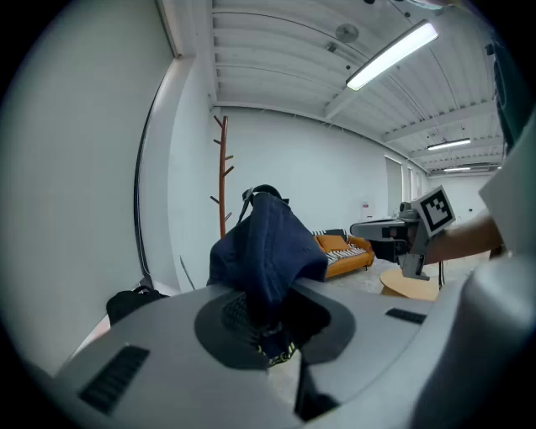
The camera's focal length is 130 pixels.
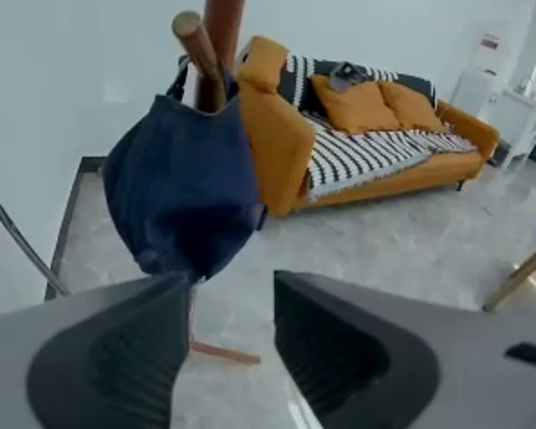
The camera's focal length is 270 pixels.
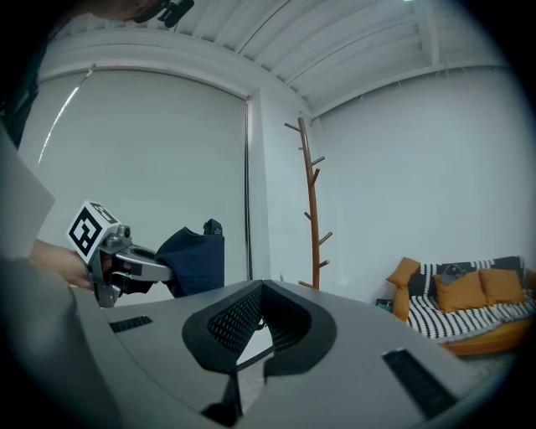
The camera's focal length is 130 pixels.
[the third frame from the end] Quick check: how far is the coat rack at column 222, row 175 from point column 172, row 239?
Straight-line distance, the coat rack at column 222, row 175 to point column 172, row 239: 55.0 cm.
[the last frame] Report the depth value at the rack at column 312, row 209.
Relative to the camera, the rack at column 312, row 209 sits at a depth of 55.4 cm.
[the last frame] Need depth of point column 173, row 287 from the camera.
Seen from the camera, point column 173, row 287 lies at a depth of 14.8 cm.
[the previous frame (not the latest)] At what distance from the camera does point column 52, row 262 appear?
Point column 52, row 262 appears at a camera distance of 78.7 cm.
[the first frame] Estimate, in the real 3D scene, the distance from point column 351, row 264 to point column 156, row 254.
The vector from point column 351, row 264 to point column 156, row 254 has a length of 212.7 cm.
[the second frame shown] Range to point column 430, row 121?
From the lens, point column 430, row 121 is about 151.8 cm away.
